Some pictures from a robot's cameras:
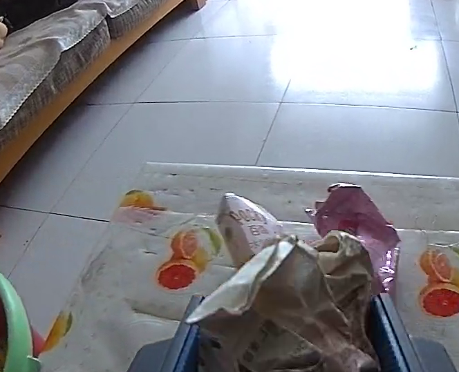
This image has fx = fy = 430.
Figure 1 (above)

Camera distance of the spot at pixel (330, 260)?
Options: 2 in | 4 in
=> 4 in
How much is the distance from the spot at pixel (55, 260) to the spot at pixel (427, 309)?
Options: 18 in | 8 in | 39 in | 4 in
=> 39 in
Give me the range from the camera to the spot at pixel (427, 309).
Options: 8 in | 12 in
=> 12 in
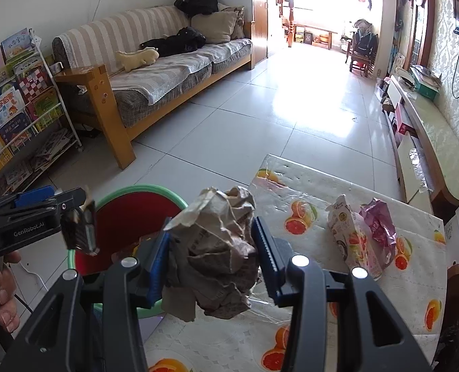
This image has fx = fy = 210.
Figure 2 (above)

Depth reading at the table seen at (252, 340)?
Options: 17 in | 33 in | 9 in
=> 9 in
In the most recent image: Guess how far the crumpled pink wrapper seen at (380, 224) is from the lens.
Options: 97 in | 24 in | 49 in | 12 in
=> 12 in
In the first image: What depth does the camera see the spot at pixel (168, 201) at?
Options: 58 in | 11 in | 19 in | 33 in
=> 19 in
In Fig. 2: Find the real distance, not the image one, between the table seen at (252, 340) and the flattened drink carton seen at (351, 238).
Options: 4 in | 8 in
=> 8 in
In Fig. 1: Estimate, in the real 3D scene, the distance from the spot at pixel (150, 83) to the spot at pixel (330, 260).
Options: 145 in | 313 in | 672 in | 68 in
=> 68 in
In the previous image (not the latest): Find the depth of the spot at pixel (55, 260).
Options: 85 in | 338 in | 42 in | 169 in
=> 42 in
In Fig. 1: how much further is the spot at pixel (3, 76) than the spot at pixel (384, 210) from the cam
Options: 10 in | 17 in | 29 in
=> 29 in
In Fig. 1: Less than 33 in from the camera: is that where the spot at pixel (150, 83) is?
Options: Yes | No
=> No
